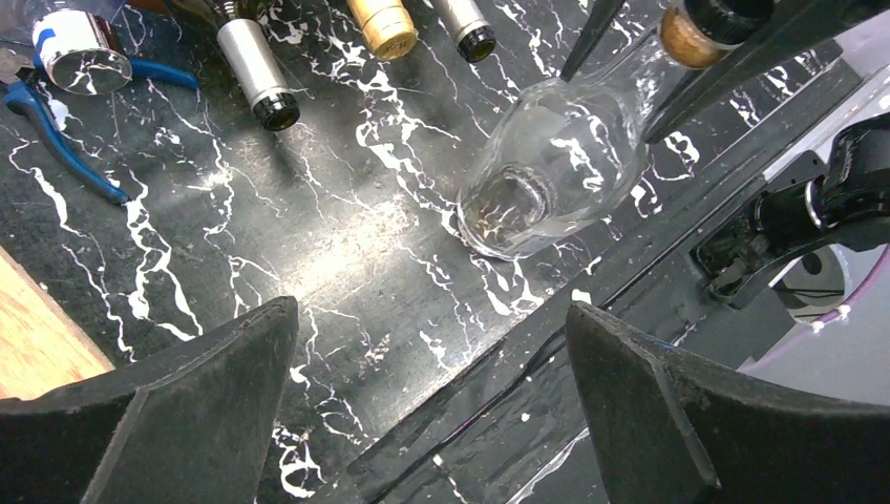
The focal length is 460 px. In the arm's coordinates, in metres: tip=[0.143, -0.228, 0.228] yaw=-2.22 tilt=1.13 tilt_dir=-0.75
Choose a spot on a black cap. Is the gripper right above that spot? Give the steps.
Black cap: at (727, 25)
Where the gripper would land: (377, 345)
Gap right in the image ~ 0.095 m
Gap up in the image ~ 0.095 m
Image right, in the arm's axes = (cos(yaw), sin(yaw)) = (cos(-2.22), sin(-2.22)) = (-0.605, -0.797)
Image up, in the arm's axes = (-sin(yaw), cos(yaw)) = (0.797, -0.605)
Move = gap right * image right + gap up * image up = 0.095 * (-0.605, -0.797) + 0.095 * (0.797, -0.605) = (0.018, -0.133) m
Goal = tip + move = (0.143, -0.228) + (0.018, -0.133) = (0.161, -0.361) m
Length of the move = sqrt(0.018**2 + (-0.133)**2) = 0.134 m
Lined up (within 0.02 m)? 0.134 >= 0.02, so no
